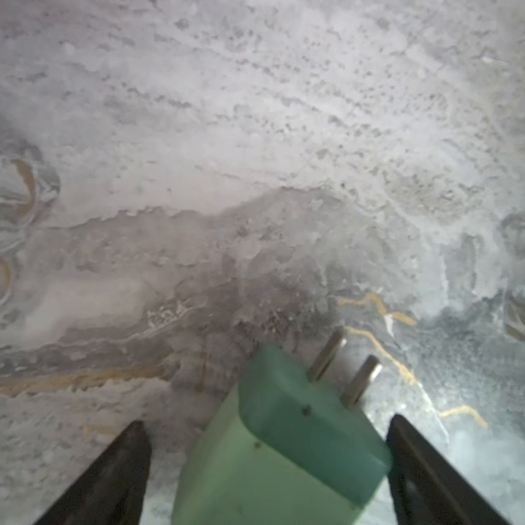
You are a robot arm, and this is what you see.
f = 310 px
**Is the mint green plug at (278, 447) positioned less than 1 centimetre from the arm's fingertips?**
No.

